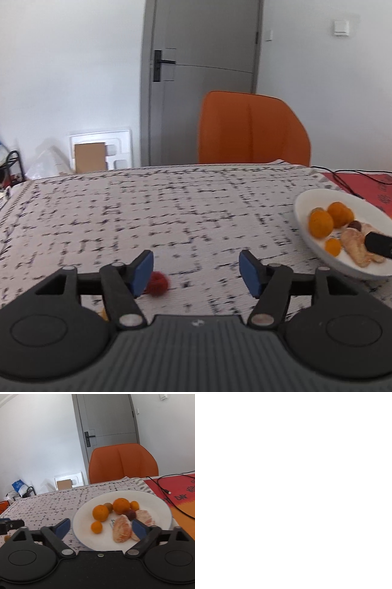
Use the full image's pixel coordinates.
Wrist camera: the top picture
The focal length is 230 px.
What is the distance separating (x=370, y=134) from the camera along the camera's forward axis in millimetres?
736

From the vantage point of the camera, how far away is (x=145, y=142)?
1.618 meters

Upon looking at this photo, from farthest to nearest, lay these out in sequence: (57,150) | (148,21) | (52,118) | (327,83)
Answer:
(57,150), (52,118), (148,21), (327,83)

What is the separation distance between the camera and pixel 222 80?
5.038ft

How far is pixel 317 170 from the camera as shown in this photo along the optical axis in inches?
22.15

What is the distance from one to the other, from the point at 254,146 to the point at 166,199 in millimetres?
551

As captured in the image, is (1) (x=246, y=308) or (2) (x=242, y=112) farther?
(2) (x=242, y=112)

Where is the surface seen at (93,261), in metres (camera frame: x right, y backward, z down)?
(-0.114, -0.225, 0.072)

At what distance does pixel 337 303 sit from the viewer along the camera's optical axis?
0.193ft

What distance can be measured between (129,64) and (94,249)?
1.498 meters

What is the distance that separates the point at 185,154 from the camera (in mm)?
1741

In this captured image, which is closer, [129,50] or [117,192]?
[117,192]

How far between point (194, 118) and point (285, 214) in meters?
1.438

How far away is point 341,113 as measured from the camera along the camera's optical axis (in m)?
0.885

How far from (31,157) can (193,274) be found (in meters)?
1.793

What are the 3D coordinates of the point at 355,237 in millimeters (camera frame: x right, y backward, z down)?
(225, -257, 57)

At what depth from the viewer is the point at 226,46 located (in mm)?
1407

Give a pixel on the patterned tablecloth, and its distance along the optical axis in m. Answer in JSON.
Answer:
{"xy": [139, 211], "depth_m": 0.318}

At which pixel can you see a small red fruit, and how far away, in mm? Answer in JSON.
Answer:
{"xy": [158, 283], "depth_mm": 194}
